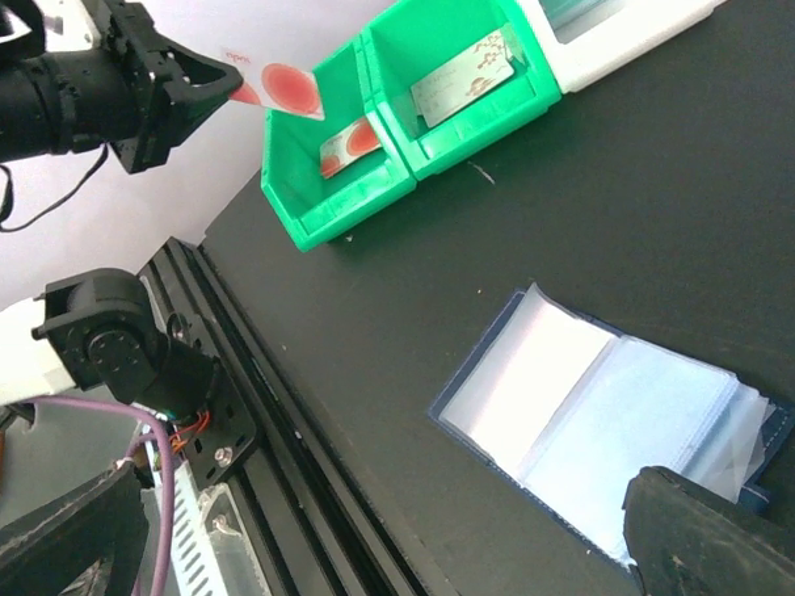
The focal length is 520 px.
Prompt: In this image, is the card at (277, 85) less than 60 centimeters from the tips of the fingers? Format: JSON
Response: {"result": true}

